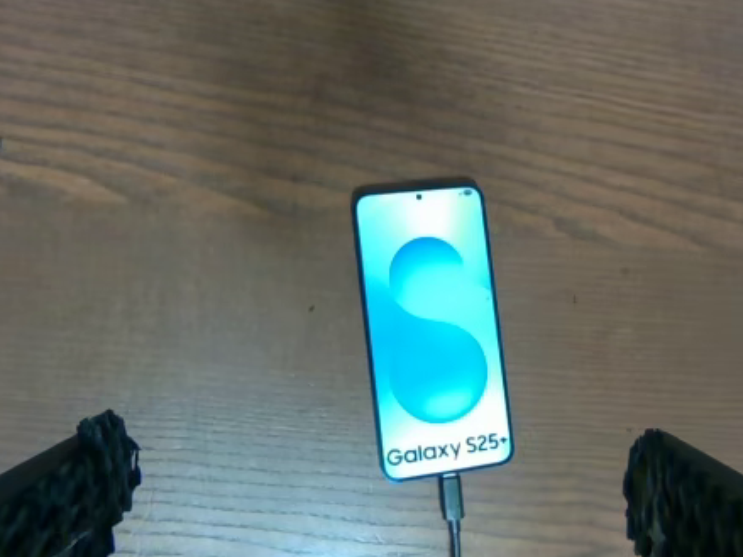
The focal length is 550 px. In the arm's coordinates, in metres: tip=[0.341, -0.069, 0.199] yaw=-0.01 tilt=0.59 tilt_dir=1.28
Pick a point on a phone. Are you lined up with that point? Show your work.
Phone: at (440, 405)
Going straight down, the gripper lands at: (306, 371)
Gap right in the image ≈ 0.072 m
Gap up in the image ≈ -0.017 m
Image right, in the arm's axes = (cos(yaw), sin(yaw)) = (cos(-0.01), sin(-0.01)) = (1.000, -0.010)
Image up, in the arm's axes = (-sin(yaw), cos(yaw)) = (0.010, 1.000)
Move = gap right · image right + gap up · image up = 0.072 · (1.000, -0.010) + (-0.017) · (0.010, 1.000) = (0.072, -0.018) m
Target = tip + move = (0.341, -0.069) + (0.072, -0.018) = (0.413, -0.087) m
Distance to move = √(0.072² + (-0.018)²) = 0.074 m
Lined up (within 0.02 m)? 0.074 ≥ 0.02, so no
